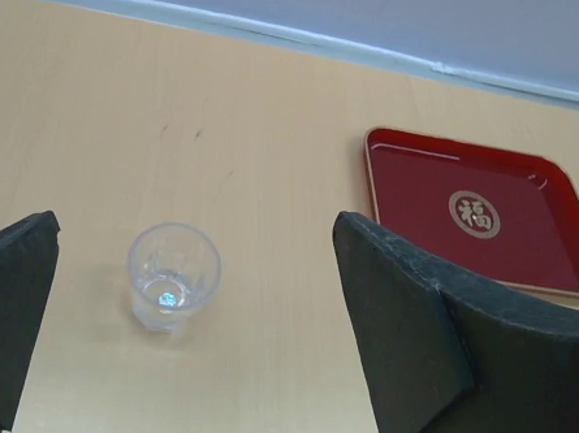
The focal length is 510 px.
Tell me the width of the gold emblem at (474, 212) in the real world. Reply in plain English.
5.5 centimeters wide.
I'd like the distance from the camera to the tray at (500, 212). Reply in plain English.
Close to 51.8 centimeters.
